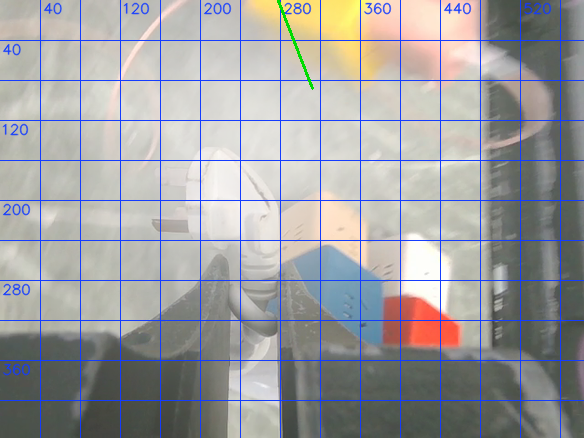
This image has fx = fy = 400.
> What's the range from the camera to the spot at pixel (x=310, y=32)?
Approx. 19.1 centimeters
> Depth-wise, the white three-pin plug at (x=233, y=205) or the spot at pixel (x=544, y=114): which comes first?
The white three-pin plug at (x=233, y=205)
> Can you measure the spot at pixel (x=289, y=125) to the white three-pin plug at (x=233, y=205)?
Approx. 26.6 centimeters
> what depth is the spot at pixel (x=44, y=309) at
Approx. 29.1 centimeters
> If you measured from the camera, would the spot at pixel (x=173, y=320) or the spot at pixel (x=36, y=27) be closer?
The spot at pixel (x=173, y=320)
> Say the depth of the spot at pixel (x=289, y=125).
Approx. 37.2 centimeters
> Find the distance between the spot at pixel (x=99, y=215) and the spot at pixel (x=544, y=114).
Approx. 48.4 centimeters
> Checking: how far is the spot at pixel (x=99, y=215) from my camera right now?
Approx. 31.2 centimeters
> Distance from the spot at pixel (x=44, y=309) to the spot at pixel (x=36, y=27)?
Approx. 23.1 centimeters
